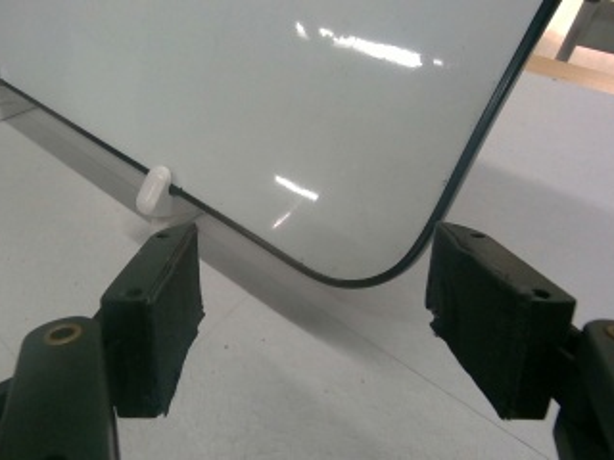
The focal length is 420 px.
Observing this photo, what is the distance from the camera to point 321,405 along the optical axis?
0.15m

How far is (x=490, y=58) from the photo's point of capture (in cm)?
13.5

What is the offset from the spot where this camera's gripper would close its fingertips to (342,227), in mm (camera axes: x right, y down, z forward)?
(12, -7, 41)

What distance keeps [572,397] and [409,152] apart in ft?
0.31

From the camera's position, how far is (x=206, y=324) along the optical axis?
0.555 feet

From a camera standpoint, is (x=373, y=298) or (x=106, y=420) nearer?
(x=106, y=420)

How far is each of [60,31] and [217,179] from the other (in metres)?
0.14

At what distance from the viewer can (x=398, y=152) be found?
146 millimetres

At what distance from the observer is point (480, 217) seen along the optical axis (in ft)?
0.74

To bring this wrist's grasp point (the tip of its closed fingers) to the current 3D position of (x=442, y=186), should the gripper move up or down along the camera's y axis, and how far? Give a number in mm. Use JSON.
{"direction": "up", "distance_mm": 21}

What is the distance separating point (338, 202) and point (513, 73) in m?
0.07

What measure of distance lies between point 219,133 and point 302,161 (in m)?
0.04

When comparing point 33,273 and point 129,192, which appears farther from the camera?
point 129,192

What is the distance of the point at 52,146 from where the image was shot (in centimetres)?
24.9

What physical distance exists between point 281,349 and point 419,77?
112mm

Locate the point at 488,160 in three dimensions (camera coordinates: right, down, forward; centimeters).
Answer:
(11.0, -4.3, 26.1)

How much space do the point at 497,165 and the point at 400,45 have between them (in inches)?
5.52

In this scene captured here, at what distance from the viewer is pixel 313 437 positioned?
0.466 feet

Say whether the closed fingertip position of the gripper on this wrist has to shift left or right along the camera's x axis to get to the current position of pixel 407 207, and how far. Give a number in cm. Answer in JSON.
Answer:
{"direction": "right", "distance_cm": 3.3}

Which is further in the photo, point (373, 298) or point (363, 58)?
point (373, 298)

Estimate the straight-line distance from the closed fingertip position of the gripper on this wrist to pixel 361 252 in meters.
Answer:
0.04

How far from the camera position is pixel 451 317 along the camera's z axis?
0.09 metres

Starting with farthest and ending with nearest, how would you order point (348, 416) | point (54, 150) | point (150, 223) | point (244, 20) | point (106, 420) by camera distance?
point (54, 150)
point (150, 223)
point (244, 20)
point (348, 416)
point (106, 420)

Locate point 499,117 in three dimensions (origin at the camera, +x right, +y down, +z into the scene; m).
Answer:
(0.133, -0.077, 0.296)

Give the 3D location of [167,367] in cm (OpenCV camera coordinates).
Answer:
(-2.5, 2.5, 7.3)

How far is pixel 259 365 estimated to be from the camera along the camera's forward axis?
159 mm

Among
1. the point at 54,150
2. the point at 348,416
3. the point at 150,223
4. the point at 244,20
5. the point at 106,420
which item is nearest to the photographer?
the point at 106,420
